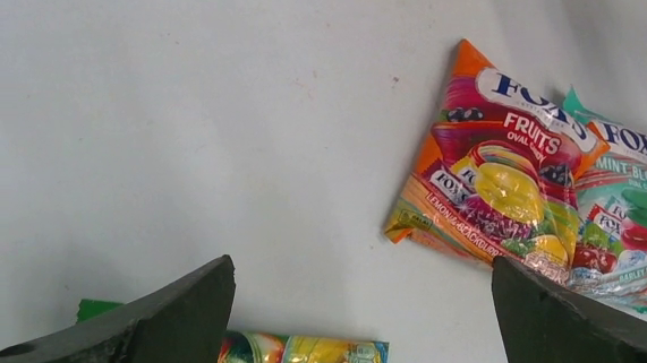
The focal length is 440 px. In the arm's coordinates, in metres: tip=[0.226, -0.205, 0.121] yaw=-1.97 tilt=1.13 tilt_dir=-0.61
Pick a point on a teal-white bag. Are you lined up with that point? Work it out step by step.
Teal-white bag: pixel (635, 210)
Going straight down, the gripper lands at: (283, 283)
Error right in the picture ≈ 0.256 m
Error up in the picture ≈ 0.055 m
Picture right, in the arm's axes = (cos(yaw), sin(yaw)) = (cos(-1.97), sin(-1.97)) = (-0.389, -0.921)
Picture up, in the arm's axes = (-sin(yaw), cos(yaw)) = (0.921, -0.389)
Move = error right * picture right + error up * picture up = 0.256 * (-0.389, -0.921) + 0.055 * (0.921, -0.389) = (-0.049, -0.257) m
Goal = tip + move = (0.226, -0.205) + (-0.049, -0.257) = (0.177, -0.462) m
Distance to move = sqrt((-0.049)^2 + (-0.257)^2) = 0.262 m
Lined up (within 0.02 m)? 0.262 >= 0.02, so no
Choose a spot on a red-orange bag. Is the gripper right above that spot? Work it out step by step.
Red-orange bag: pixel (499, 182)
Going straight down, the gripper lands at: (283, 283)
Error right in the picture ≈ 0.128 m
Error up in the picture ≈ 0.063 m
Picture right, in the arm's axes = (cos(yaw), sin(yaw)) = (cos(-1.97), sin(-1.97)) = (-0.389, -0.921)
Picture up, in the arm's axes = (-sin(yaw), cos(yaw)) = (0.921, -0.389)
Move = error right * picture right + error up * picture up = 0.128 * (-0.389, -0.921) + 0.063 * (0.921, -0.389) = (0.008, -0.142) m
Goal = tip + move = (0.226, -0.205) + (0.008, -0.142) = (0.234, -0.347) m
Distance to move = sqrt(0.008^2 + (-0.142)^2) = 0.142 m
Lined up (within 0.02 m)? 0.142 >= 0.02, so no
